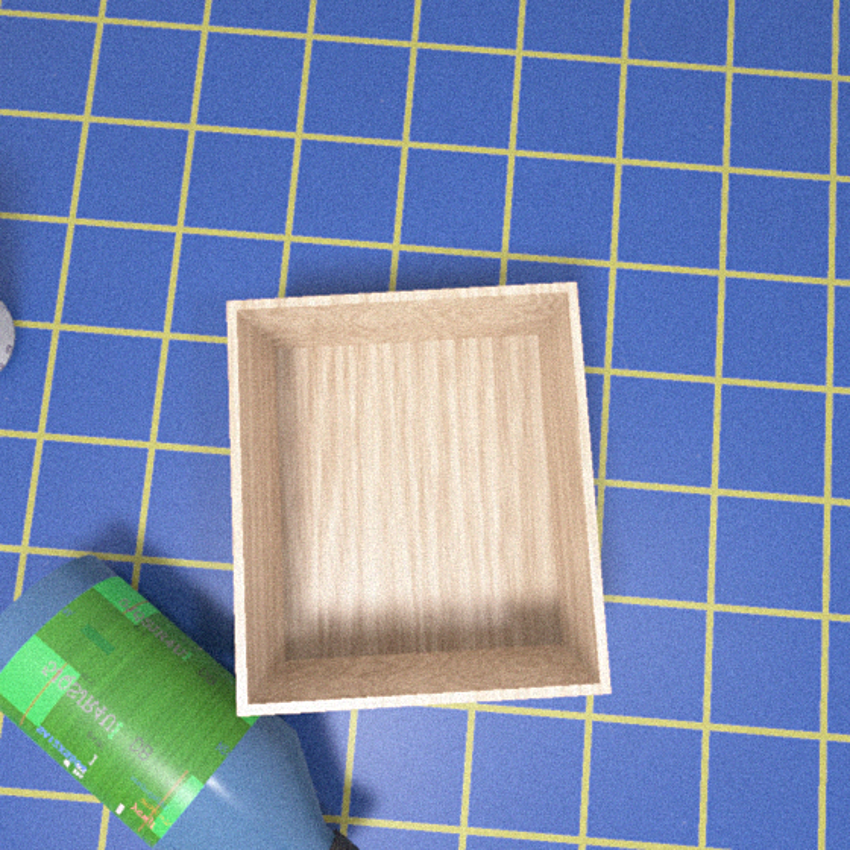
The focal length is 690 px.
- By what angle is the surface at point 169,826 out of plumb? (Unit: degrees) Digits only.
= 72
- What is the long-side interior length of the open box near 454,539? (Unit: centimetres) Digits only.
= 14.9
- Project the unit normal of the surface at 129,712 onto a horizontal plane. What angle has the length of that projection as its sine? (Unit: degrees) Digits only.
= 20
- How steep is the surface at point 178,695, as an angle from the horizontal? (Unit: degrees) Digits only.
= 47
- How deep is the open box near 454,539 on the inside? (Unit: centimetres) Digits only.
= 7.1
